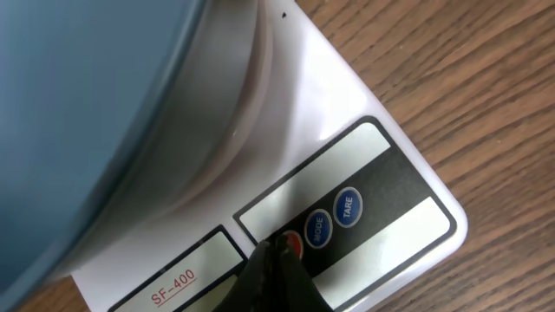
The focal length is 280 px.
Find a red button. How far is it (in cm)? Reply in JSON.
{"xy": [293, 237], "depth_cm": 11.2}
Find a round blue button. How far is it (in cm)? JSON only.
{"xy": [348, 204], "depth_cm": 11.0}
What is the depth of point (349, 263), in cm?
11.0
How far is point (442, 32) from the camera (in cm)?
12.5
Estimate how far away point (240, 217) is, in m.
0.115
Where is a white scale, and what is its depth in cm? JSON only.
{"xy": [330, 177], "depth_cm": 11.0}
